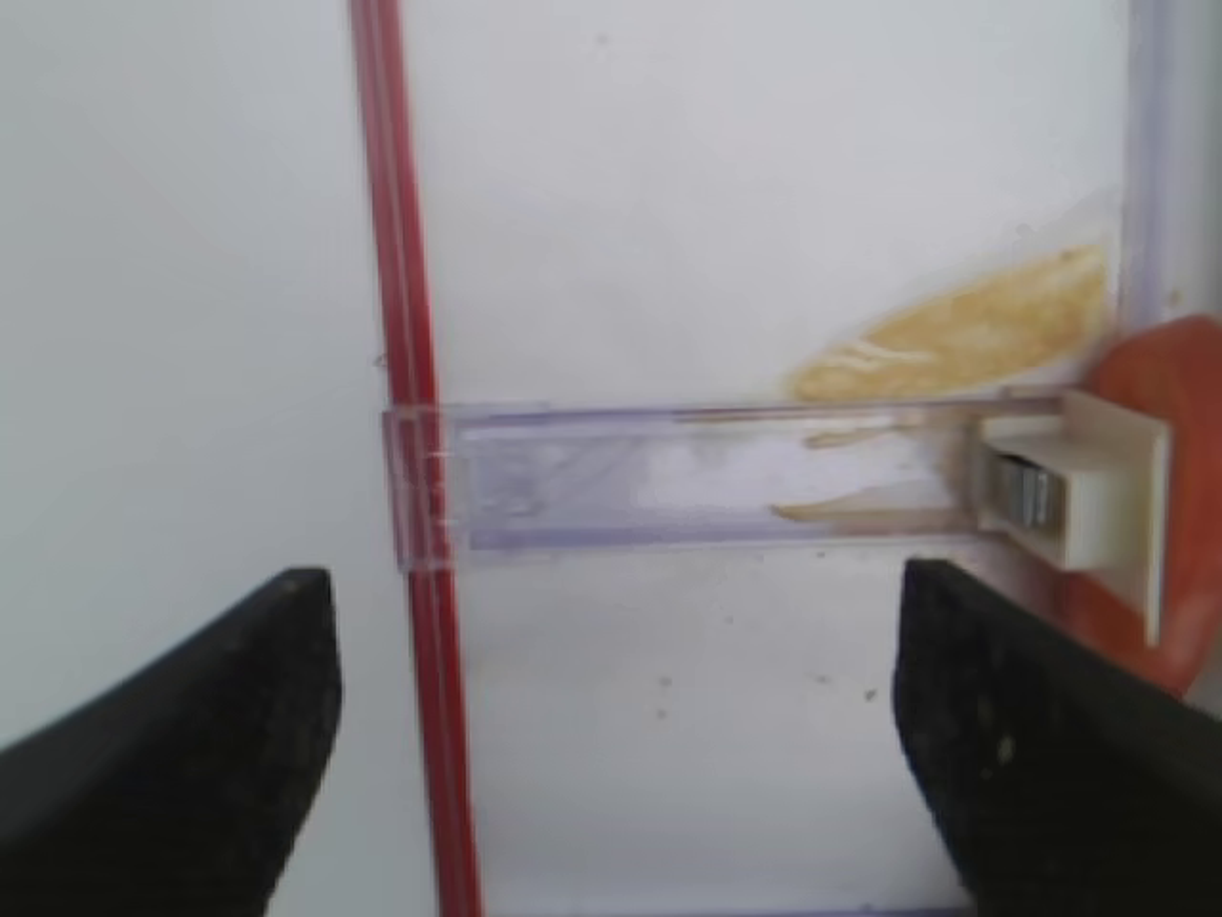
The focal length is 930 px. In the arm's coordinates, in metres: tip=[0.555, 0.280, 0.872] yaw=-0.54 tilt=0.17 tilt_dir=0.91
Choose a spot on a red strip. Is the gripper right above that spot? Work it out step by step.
Red strip: pixel (451, 801)
Where the gripper would land: (603, 448)
Error right in the picture ≈ -0.039 m
Error up in the picture ≈ -0.092 m
Picture right, in the arm's axes = (cos(yaw), sin(yaw)) = (cos(-0.54), sin(-0.54)) = (0.858, -0.514)
Picture up, in the arm's axes = (-sin(yaw), cos(yaw)) = (0.514, 0.858)
Move = error right × picture right + error up × picture up = -0.039 × (0.858, -0.514) + (-0.092) × (0.514, 0.858) = (-0.081, -0.059) m
Target = tip + move = (0.555, 0.280) + (-0.081, -0.059) = (0.474, 0.221) m
Length of the move = √((-0.081)² + (-0.059)²) = 0.100 m
Lined up (within 0.02 m)? 0.100 ≥ 0.02, so no
